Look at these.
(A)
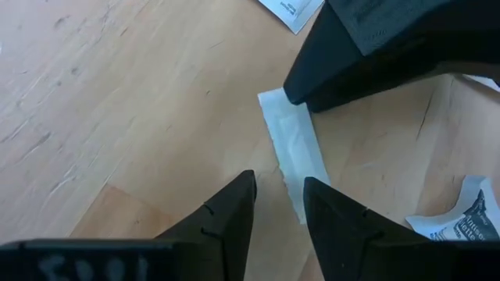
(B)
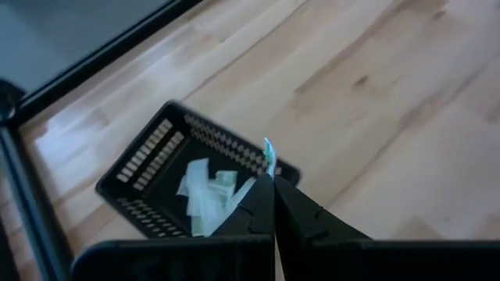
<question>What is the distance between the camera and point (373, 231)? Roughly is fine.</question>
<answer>About 23 cm</answer>
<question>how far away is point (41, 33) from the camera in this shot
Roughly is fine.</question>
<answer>About 187 cm</answer>
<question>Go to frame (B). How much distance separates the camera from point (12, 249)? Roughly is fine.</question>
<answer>About 27 cm</answer>
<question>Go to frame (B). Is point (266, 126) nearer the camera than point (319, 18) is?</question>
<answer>Yes</answer>
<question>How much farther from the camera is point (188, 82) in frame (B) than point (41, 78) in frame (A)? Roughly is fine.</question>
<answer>26 cm</answer>
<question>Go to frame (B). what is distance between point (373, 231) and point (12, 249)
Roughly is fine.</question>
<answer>About 37 cm</answer>
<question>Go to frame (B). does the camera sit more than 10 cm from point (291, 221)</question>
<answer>No</answer>
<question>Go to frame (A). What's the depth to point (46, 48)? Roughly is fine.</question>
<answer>About 7 cm</answer>
